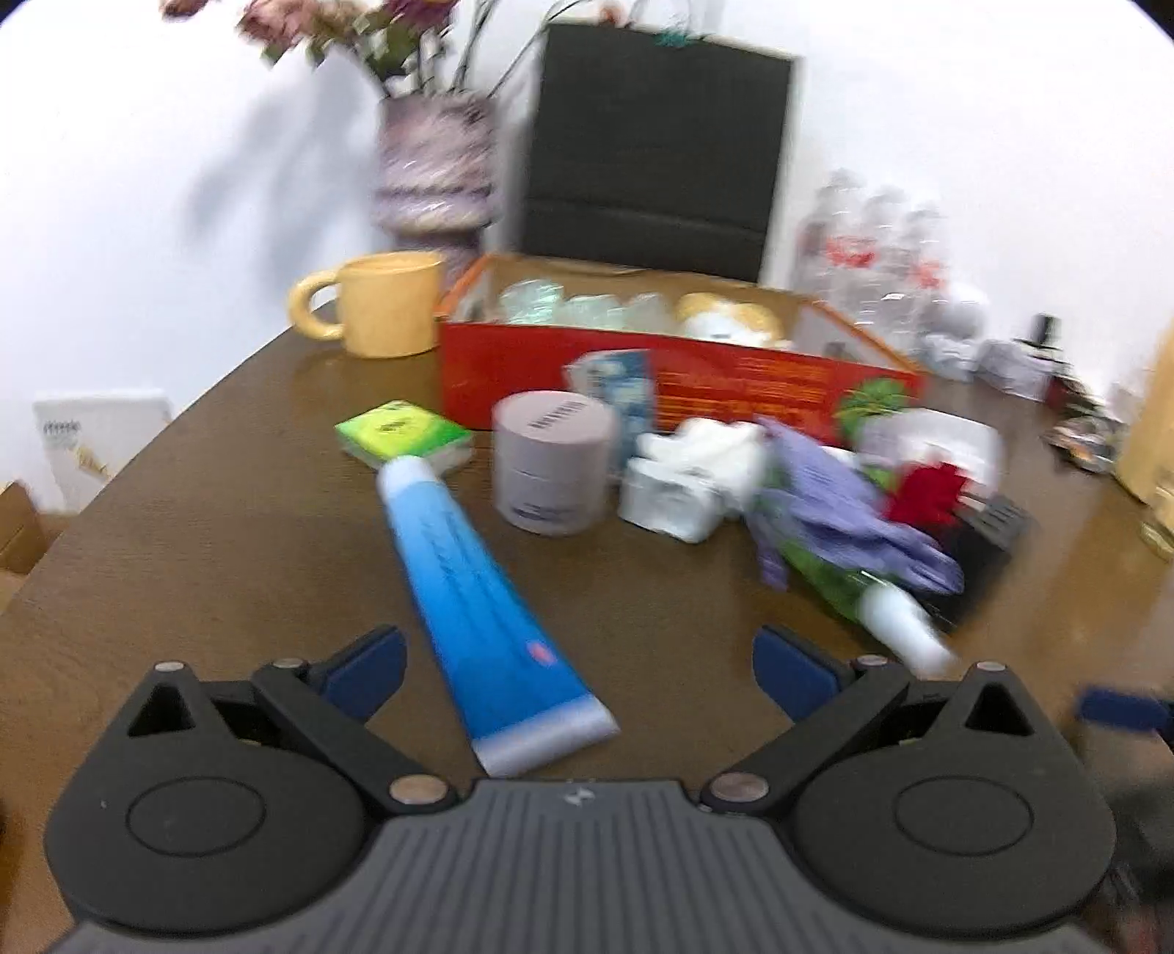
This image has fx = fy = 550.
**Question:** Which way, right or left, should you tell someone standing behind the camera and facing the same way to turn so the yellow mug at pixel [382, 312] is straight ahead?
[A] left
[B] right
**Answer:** A

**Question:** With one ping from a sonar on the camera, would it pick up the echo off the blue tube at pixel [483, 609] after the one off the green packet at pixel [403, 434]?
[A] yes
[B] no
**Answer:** B

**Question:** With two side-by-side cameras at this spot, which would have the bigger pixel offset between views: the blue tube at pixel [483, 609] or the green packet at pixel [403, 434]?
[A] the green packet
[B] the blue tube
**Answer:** B

